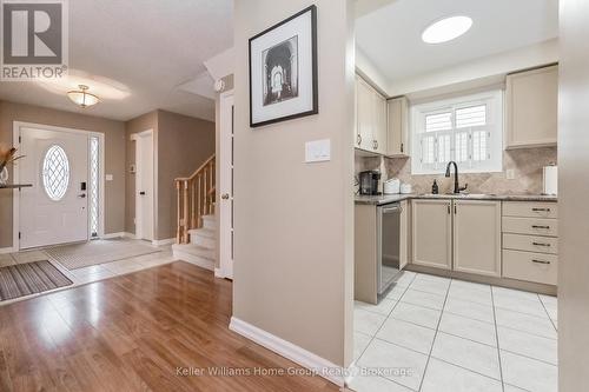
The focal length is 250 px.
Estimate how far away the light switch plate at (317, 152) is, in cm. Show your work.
Edge pixels: (304, 150), (331, 150)
Physical size ≈ 14.8 cm
Apparent size = 331 - 304 = 27 px
Distance = focal length × physical size / apparent size = 250 × 14.8 / 27 = 137.0 cm
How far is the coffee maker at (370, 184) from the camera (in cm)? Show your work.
Edge pixels: (369, 170), (369, 195)
Physical size ≈ 33.5 cm
Apparent size = 195 - 170 = 25 px
Distance = focal length × physical size / apparent size = 250 × 33.5 / 25 = 335.0 cm
